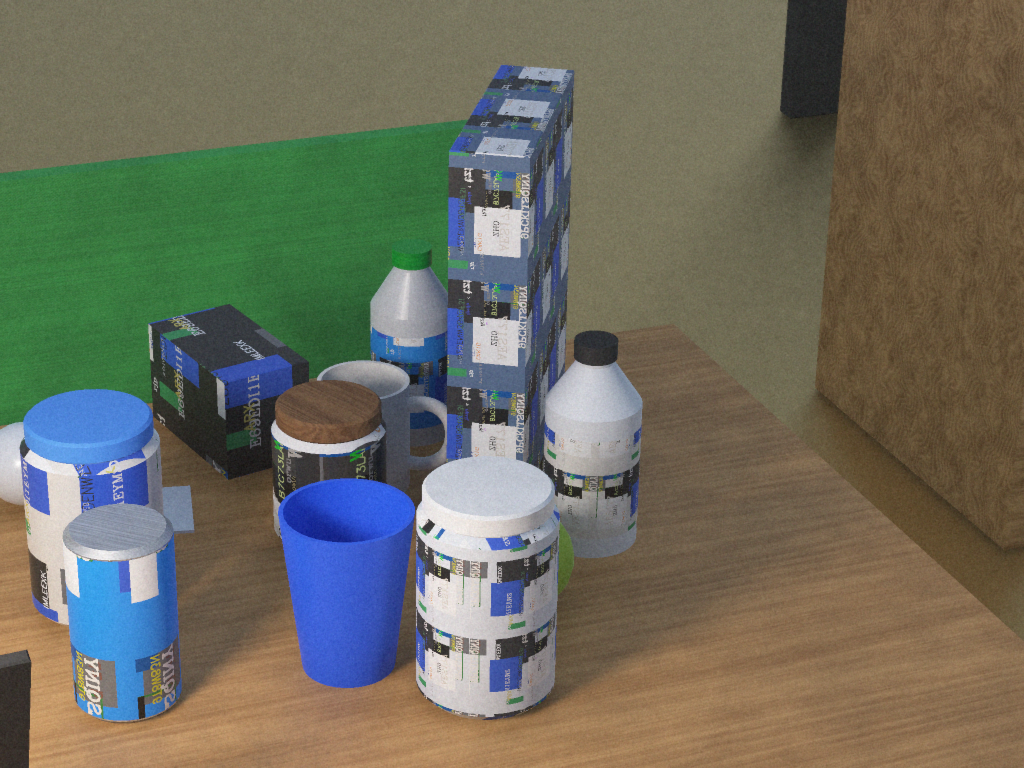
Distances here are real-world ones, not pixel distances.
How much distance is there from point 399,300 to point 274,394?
116mm

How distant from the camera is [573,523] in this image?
160.2 centimetres

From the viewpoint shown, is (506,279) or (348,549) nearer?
(348,549)

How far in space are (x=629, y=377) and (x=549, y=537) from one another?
49.9 cm

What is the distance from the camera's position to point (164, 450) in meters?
1.75

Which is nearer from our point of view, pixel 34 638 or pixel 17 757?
pixel 17 757

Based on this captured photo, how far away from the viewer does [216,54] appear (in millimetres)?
5279

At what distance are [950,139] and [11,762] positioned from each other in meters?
2.31

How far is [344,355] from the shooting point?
2.16 meters

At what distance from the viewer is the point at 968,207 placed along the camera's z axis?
324.6 centimetres

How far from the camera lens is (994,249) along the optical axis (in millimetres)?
3199

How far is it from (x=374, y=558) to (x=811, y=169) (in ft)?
11.10

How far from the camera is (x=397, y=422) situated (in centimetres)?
165.9

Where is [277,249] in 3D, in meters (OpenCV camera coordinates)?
(-0.212, -0.121, 2.090)

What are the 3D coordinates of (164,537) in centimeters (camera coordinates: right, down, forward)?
(-20.8, 9.2, 138.5)

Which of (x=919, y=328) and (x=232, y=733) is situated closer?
(x=232, y=733)

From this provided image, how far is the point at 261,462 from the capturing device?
171.5cm
